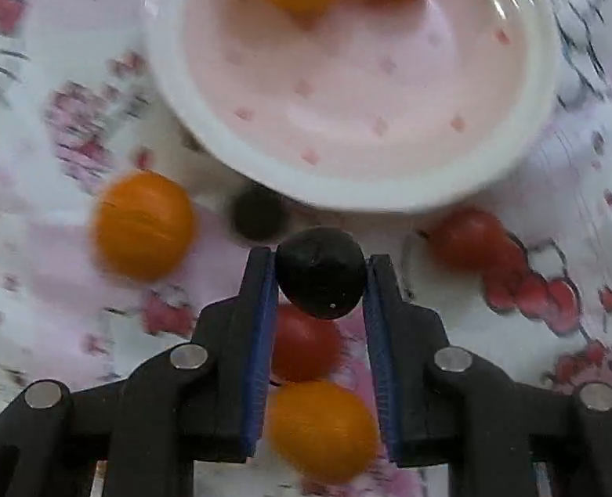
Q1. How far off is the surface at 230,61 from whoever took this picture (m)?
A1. ~0.213 m

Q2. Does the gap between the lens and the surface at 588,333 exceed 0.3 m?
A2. no

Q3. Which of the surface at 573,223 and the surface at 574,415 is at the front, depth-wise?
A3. the surface at 574,415

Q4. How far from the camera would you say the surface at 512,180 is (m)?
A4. ~0.211 m

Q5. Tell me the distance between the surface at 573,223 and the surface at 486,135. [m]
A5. ~0.063 m

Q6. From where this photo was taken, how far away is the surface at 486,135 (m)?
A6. ~0.204 m

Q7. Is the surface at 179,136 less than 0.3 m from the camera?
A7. yes

